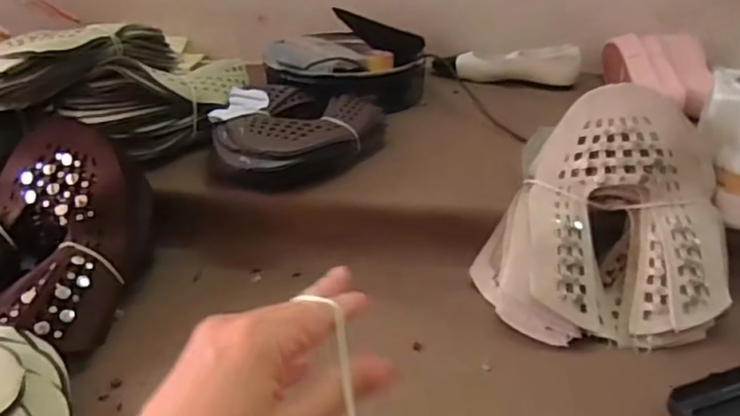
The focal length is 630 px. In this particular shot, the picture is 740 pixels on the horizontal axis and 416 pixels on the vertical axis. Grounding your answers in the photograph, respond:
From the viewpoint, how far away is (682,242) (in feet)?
2.093

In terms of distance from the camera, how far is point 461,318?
67.0 cm

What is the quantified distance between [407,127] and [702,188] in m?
0.391

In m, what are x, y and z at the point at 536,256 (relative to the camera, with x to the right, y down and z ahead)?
(0.162, 0.047, 0.622)

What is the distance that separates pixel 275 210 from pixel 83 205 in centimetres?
21.7

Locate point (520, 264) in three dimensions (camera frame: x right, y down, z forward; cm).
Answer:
(14.8, 5.5, 62.6)

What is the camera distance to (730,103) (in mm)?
680

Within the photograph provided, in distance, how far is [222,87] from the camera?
33.60 inches

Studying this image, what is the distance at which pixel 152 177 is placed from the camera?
0.770 m

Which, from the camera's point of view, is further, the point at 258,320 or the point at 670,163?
the point at 670,163

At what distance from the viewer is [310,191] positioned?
31.06 inches

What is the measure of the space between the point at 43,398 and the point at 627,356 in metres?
0.526

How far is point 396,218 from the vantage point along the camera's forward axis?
76.0 centimetres

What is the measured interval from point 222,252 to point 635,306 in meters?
0.454

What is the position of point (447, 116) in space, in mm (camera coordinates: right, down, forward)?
(111, -132, 915)

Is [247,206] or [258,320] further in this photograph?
[247,206]

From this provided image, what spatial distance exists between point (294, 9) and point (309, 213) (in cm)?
72.0

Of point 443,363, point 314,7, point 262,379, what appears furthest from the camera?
point 314,7

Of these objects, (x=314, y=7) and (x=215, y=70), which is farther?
(x=314, y=7)

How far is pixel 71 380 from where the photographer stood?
57.1cm

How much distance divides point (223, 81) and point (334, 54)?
193mm

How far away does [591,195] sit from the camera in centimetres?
68.4

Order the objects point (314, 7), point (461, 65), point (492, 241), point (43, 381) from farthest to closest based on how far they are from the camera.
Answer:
point (314, 7) → point (461, 65) → point (492, 241) → point (43, 381)
